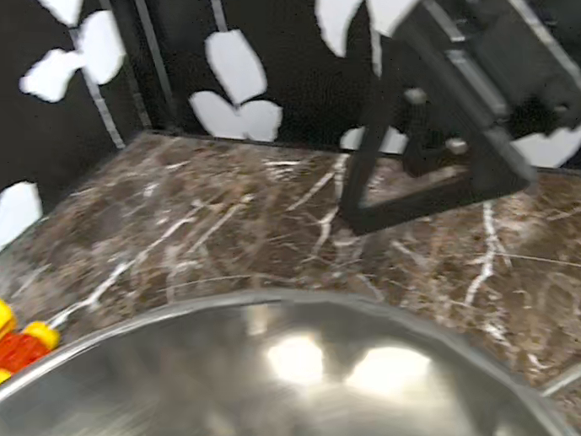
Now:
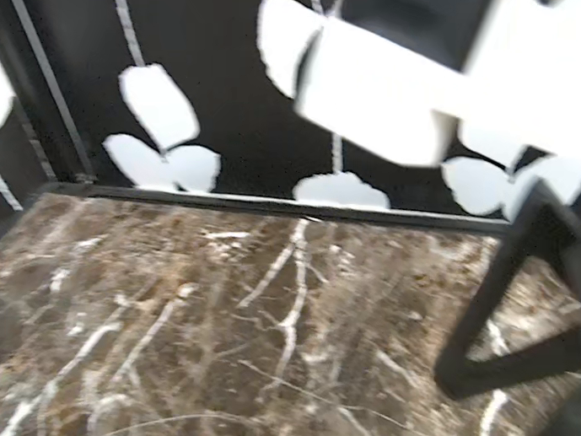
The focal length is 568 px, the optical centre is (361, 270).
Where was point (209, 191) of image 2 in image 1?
[271, 139]
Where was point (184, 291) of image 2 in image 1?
[245, 198]
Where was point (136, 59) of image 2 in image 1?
[220, 25]
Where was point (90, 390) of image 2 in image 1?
[171, 257]
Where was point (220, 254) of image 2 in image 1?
[276, 175]
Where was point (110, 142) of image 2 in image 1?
[195, 98]
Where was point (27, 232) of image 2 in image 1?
[128, 158]
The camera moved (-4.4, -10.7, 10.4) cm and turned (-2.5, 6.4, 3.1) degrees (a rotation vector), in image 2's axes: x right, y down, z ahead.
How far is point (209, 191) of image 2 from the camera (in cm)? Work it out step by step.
In image 1: (271, 139)
Lens distortion: small, but non-square pixels can throw off triangulation
Depth: about 67.4 cm
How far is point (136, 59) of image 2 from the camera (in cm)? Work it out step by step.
In image 1: (220, 25)
Lens distortion: small, but non-square pixels can throw off triangulation
Depth: about 58.3 cm
